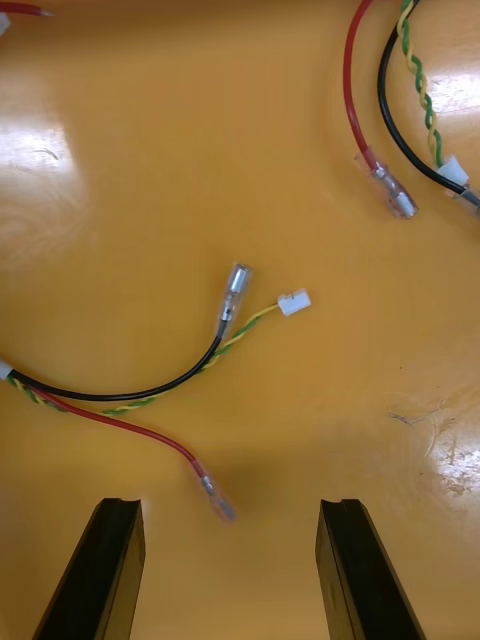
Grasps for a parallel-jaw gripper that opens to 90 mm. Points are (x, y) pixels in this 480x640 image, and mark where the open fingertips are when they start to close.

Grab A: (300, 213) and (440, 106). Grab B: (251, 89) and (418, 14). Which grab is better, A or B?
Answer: A

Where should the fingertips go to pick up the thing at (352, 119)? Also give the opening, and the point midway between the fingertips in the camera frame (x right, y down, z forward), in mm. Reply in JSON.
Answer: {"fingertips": [[317, 176], [411, 123]], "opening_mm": 28, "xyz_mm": [35, -45, 105]}

